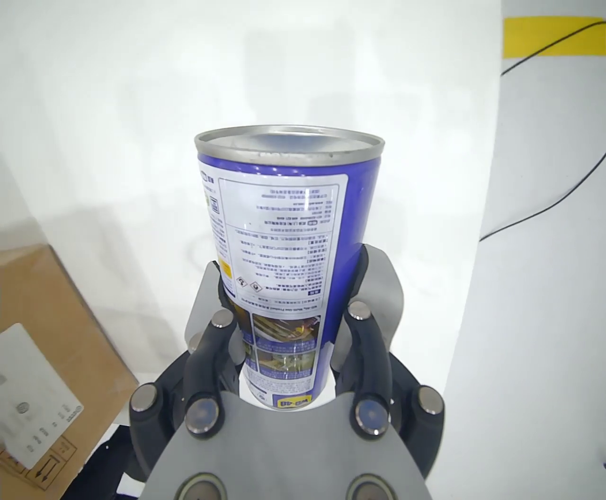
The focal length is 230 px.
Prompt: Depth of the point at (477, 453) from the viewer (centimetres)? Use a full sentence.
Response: In this image, the depth of the point at (477, 453) is roughly 121.8 cm.

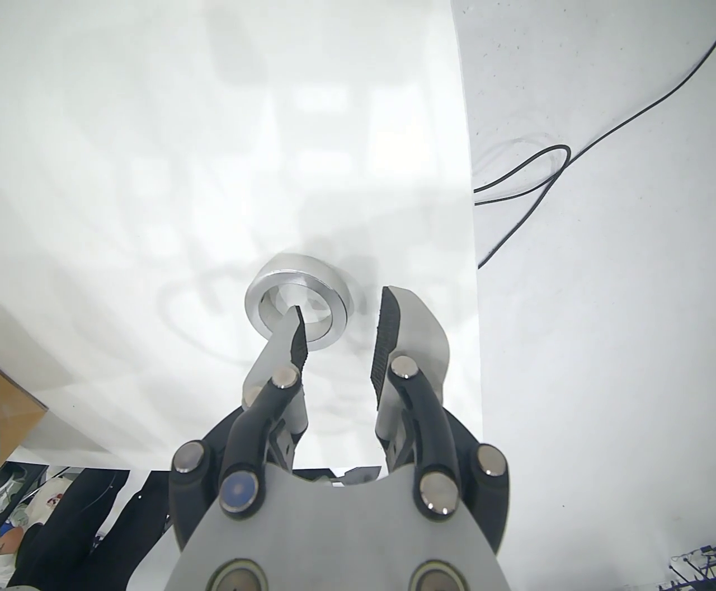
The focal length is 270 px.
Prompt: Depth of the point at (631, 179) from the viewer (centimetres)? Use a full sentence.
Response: In this image, the depth of the point at (631, 179) is roughly 56.0 cm.

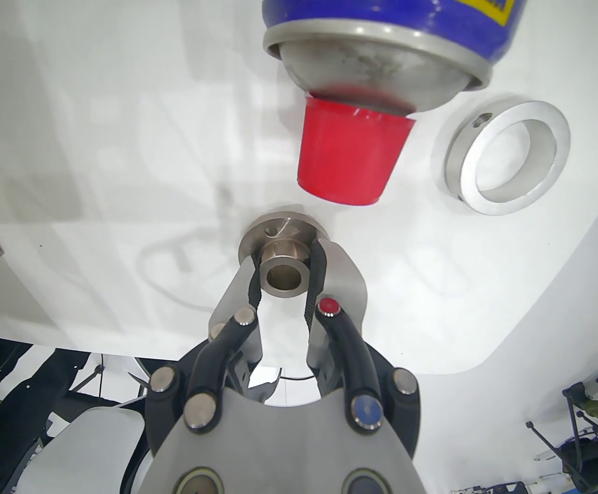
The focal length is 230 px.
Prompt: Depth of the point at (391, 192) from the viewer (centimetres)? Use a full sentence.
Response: In this image, the depth of the point at (391, 192) is roughly 12.1 cm.

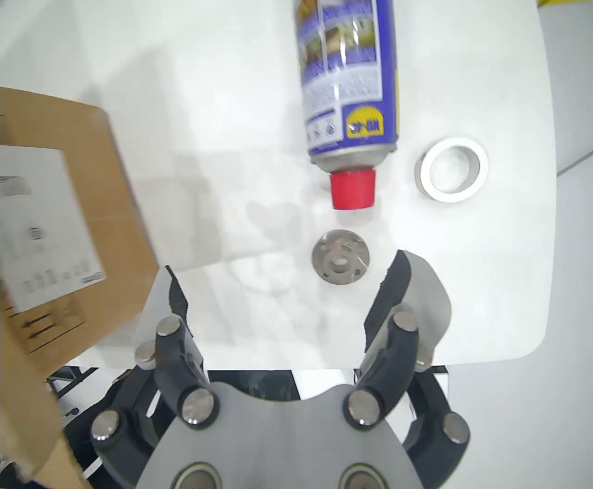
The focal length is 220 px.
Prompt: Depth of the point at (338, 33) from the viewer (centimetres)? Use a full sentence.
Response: In this image, the depth of the point at (338, 33) is roughly 12.3 cm.

